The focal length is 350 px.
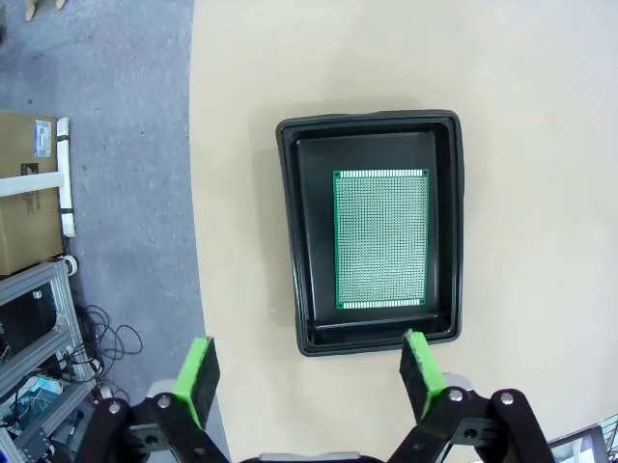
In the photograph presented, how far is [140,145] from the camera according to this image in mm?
1119

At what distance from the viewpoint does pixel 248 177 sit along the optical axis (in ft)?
0.92

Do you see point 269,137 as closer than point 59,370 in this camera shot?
Yes

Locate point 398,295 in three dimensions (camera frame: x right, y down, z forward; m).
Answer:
(0.078, 0.052, 0.295)

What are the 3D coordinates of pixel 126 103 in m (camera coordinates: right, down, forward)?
(-0.667, -0.485, 1.087)

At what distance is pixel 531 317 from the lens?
299mm

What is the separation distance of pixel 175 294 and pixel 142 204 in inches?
14.21

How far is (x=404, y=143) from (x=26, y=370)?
1.35 m

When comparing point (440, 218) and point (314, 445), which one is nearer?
point (440, 218)

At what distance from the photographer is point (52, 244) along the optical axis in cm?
113.8

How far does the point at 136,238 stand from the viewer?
1196 mm

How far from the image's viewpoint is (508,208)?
0.28m

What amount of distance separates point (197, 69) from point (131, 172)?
1.04 metres

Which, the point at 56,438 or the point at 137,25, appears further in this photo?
the point at 56,438

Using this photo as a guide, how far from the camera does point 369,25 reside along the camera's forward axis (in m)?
0.25

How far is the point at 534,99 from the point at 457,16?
103 millimetres

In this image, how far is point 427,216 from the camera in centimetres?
27.9

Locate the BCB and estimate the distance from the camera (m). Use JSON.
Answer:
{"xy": [380, 238], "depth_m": 0.285}
